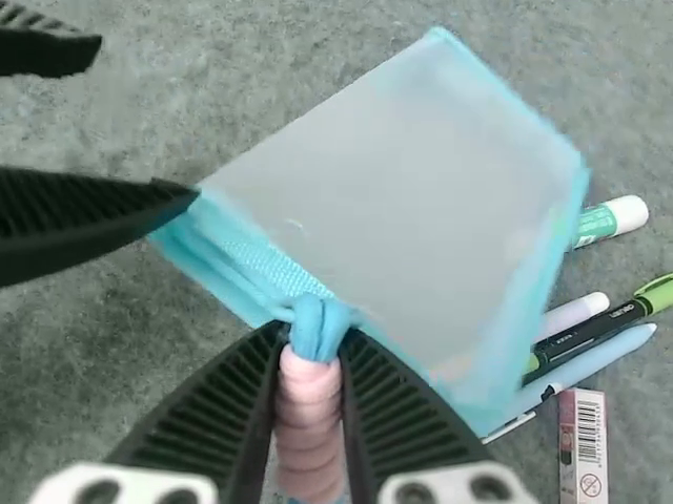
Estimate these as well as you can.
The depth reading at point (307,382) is 112 mm.
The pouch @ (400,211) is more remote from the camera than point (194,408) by 158 mm.
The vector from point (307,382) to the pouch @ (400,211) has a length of 152 mm.
